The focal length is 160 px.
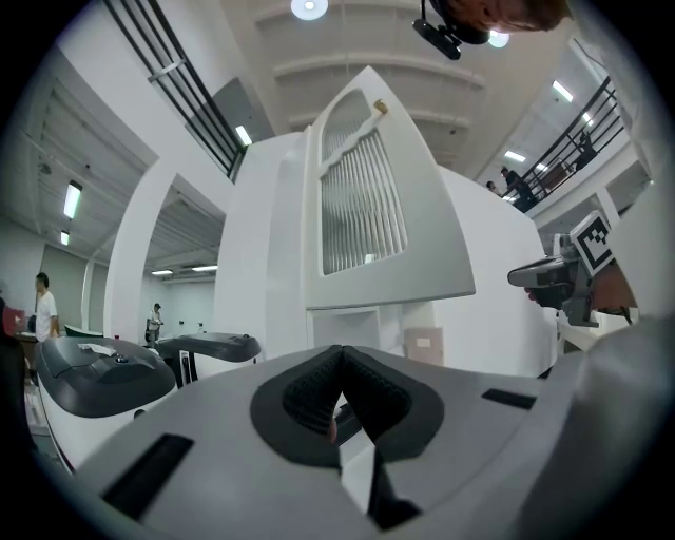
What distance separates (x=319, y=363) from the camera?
83 millimetres

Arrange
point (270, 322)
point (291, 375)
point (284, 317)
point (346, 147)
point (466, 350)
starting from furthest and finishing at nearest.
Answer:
point (466, 350) → point (270, 322) → point (284, 317) → point (346, 147) → point (291, 375)

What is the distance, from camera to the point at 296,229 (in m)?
0.382

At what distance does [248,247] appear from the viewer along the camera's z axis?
1458 millimetres

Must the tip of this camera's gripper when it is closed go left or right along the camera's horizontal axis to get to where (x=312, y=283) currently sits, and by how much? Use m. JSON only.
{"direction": "left", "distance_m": 0.066}

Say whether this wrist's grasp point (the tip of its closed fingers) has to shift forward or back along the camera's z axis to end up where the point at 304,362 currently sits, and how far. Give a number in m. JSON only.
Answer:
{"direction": "back", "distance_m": 0.025}

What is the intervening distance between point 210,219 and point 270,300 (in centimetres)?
201.7

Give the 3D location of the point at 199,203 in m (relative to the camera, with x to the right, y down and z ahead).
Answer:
(-1.519, -0.694, 1.331)

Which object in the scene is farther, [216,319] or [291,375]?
[216,319]

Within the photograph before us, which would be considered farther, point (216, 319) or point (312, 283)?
point (216, 319)

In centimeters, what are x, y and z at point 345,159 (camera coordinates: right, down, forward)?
(1.1, -22.2, 29.4)

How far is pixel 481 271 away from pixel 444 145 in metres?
5.245

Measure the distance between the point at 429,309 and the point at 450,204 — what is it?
1062 millimetres

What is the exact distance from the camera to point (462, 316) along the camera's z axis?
3.376 ft

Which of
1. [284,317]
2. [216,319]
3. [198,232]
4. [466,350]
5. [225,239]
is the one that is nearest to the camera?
[284,317]

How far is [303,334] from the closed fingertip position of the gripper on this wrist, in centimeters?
24.6

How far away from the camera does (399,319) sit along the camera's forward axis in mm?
1166

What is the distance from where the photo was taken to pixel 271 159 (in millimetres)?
1798

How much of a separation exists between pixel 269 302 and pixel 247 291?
3.472 feet

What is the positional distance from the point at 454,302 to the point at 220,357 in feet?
5.249

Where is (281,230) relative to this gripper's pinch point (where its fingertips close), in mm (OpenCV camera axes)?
(-190, -166, 359)

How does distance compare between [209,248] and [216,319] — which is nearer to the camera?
[216,319]

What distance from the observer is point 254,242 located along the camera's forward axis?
4.797 ft

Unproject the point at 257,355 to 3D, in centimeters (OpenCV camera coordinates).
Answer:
(-63.6, 68.9, 106.1)

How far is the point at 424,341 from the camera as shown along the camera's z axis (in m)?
0.910

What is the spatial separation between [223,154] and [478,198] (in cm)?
325.8

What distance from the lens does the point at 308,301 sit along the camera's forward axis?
0.330 metres
